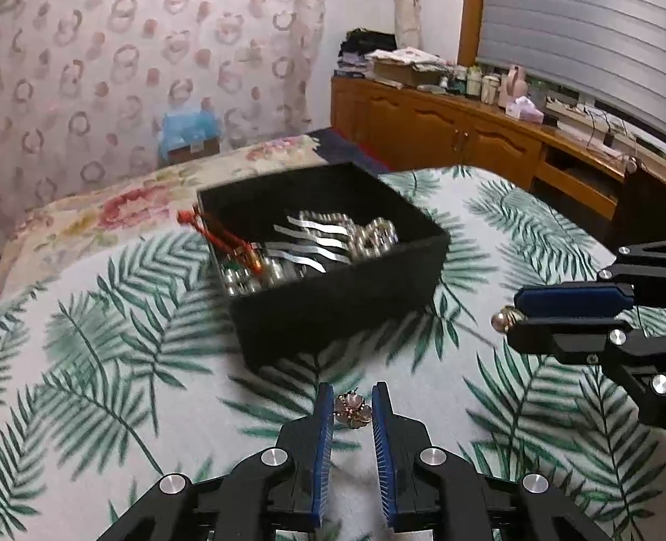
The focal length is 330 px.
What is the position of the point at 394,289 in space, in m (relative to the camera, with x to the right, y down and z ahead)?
(0.035, 0.011, 0.186)

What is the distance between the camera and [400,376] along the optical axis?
6.82 inches

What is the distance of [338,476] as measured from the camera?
129mm

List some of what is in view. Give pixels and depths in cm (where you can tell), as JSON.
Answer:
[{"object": "red cord", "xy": [213, 237]}, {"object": "floral blanket", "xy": [127, 202], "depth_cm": 98.4}, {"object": "wooden sideboard", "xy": [463, 131], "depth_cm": 133.5}, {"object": "small pink flower earring", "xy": [353, 409]}, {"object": "patterned curtain", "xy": [137, 50]}, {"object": "leaf-print bedspread", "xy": [83, 375], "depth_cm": 16.3}]

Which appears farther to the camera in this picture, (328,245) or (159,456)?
(328,245)

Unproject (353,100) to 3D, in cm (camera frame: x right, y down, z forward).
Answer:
(11.2, -109.0, 193.5)

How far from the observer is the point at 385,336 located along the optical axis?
196 millimetres

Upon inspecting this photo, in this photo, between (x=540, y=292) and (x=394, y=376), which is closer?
(x=540, y=292)

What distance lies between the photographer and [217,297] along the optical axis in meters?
0.219

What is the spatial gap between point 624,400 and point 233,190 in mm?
319

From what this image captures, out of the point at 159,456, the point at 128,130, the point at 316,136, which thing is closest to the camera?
the point at 159,456

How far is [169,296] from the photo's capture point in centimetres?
21.9

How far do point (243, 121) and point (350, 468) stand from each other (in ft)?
6.944

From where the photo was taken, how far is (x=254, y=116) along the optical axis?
1.906m

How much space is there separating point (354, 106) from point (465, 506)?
2188mm

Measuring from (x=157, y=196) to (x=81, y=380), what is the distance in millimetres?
1002

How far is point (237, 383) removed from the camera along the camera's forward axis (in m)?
0.168

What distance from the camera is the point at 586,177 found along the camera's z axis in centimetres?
95.9
